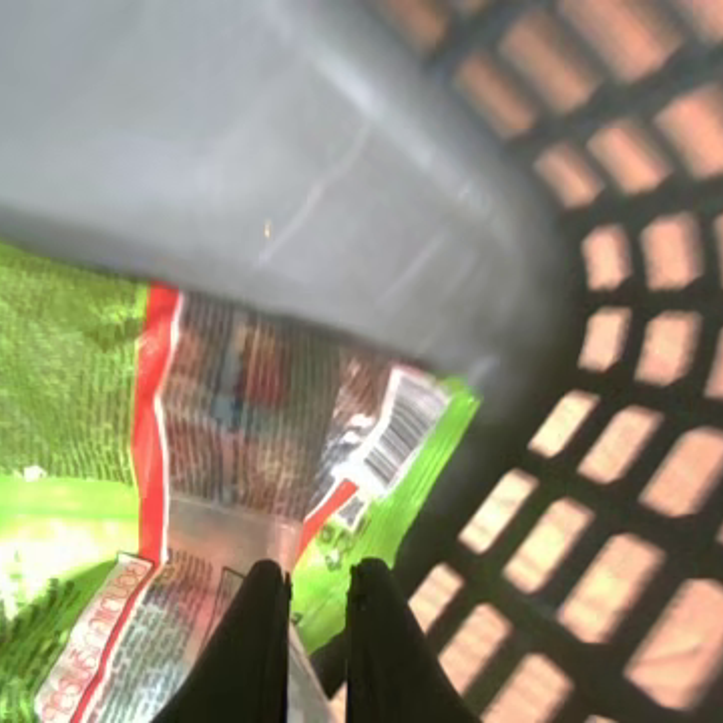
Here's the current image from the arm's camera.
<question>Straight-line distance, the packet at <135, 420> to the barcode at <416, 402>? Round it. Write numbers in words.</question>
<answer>seven centimetres</answer>
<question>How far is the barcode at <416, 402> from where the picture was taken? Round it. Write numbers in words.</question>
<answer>seventeen centimetres</answer>
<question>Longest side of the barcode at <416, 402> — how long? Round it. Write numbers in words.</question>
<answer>three centimetres</answer>
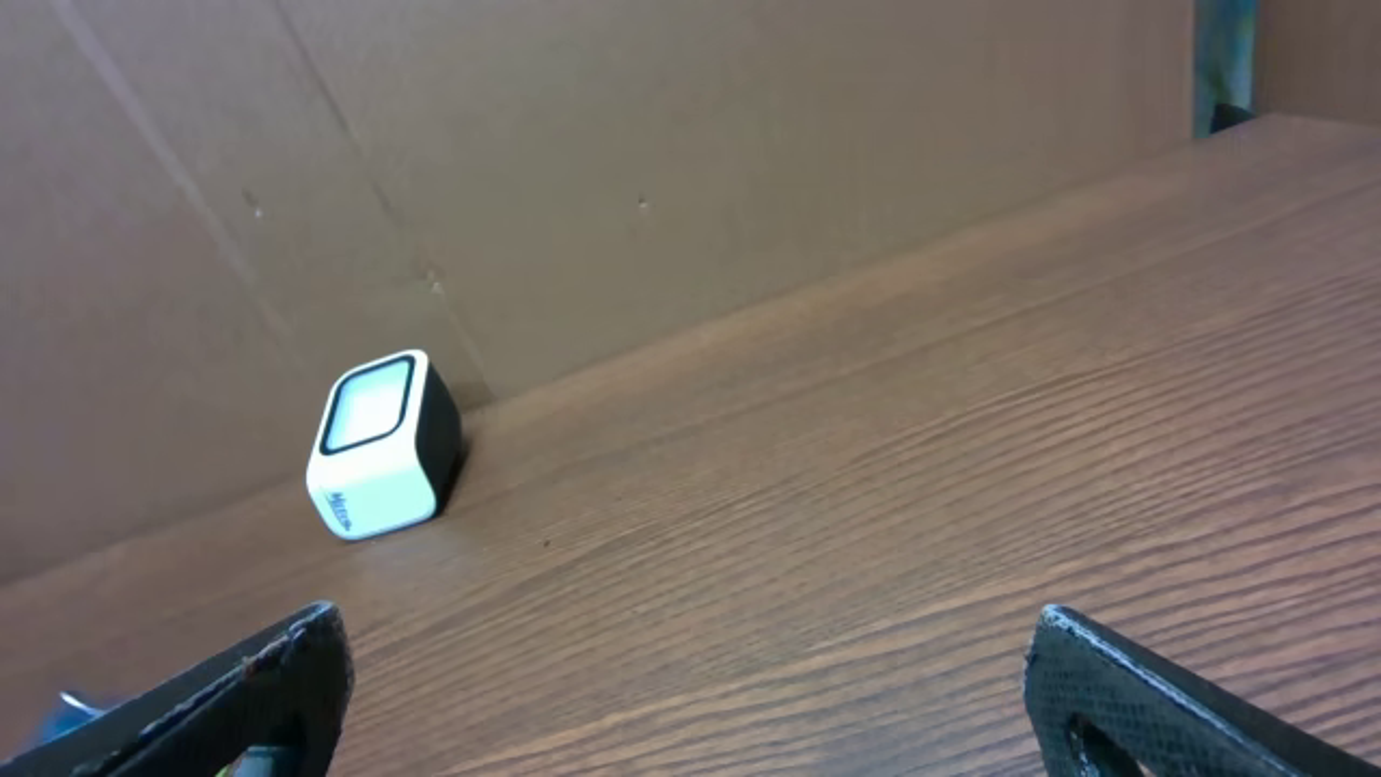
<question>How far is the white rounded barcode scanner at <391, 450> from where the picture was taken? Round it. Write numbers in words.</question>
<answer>forty-nine centimetres</answer>
